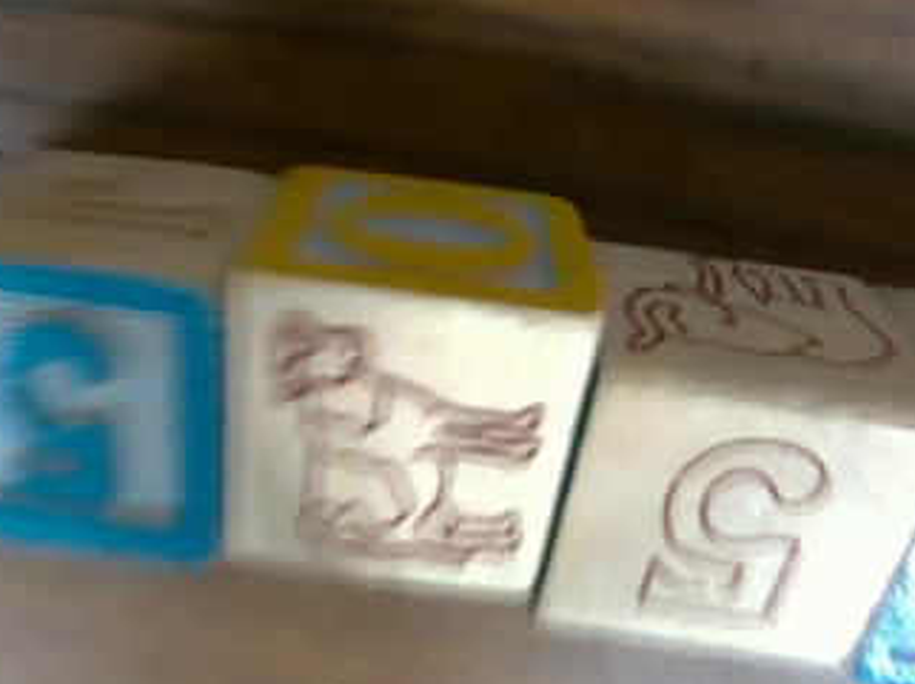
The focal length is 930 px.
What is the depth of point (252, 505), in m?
0.08
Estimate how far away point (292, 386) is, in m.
0.07
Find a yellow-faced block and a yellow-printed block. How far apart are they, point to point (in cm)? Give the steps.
Yellow-faced block: pixel (414, 317), depth ≈ 7.1 cm
Yellow-printed block: pixel (363, 229), depth ≈ 7.9 cm
Difference in the image plane ≈ 0.9 cm
Depth difference = 7.9 - 7.1 = 0.8 cm
Straight-line distance = sqrt(difference in the image plane^2 + depth difference^2) = sqrt(0.9^2 + 0.8^2) = 1.2 cm
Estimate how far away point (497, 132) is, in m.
0.09
